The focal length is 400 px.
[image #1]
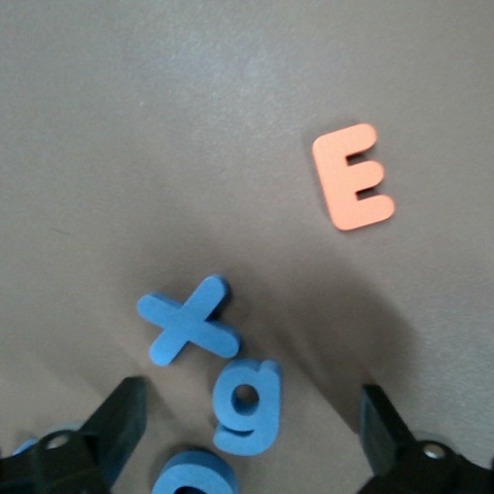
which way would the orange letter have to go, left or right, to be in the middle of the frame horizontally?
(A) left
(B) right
(A) left
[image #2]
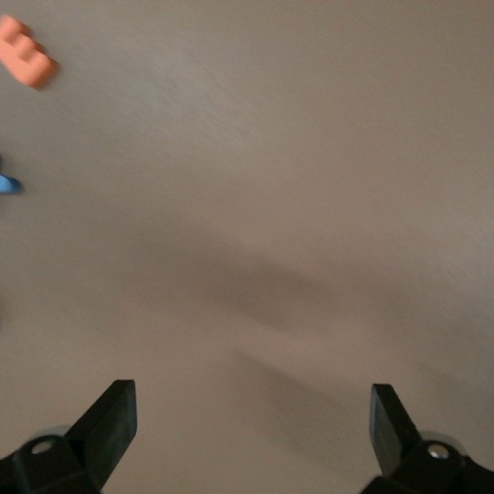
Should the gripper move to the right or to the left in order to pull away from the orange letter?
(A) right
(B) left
(A) right
